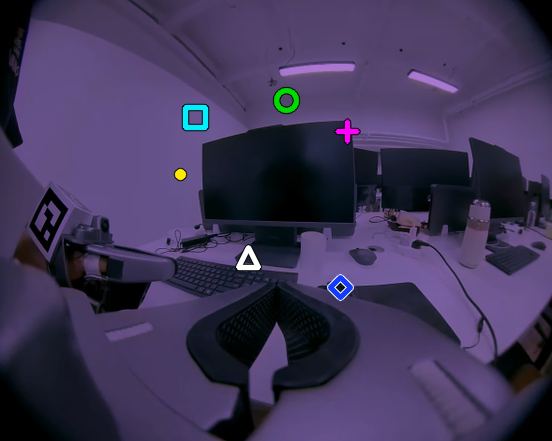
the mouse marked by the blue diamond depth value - 0.26 metres
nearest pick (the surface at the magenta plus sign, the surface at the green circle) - The surface at the magenta plus sign
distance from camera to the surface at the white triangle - 0.46 metres
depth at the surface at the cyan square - 1.61 metres
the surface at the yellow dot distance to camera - 1.50 metres
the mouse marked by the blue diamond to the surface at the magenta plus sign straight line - 0.40 metres
